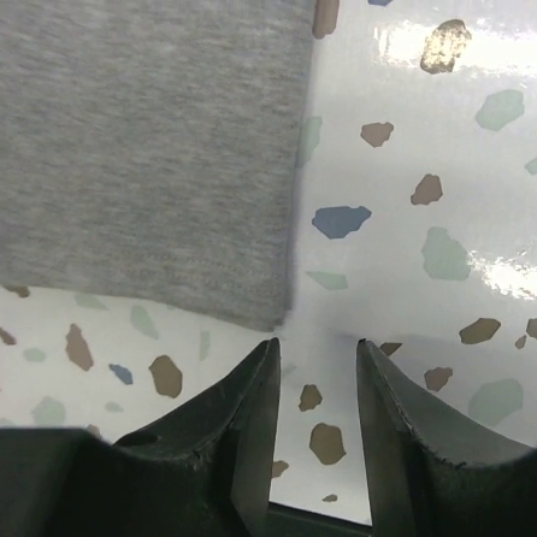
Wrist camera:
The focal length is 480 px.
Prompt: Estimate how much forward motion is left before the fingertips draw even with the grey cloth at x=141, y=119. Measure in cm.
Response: Still 6.8 centimetres.

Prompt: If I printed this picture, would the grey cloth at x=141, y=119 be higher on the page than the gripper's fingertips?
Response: Yes.

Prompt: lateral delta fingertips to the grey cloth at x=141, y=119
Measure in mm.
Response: 60 millimetres to the left.

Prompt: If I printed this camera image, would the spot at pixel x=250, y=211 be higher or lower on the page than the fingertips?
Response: The spot at pixel x=250, y=211 is higher in the camera image.

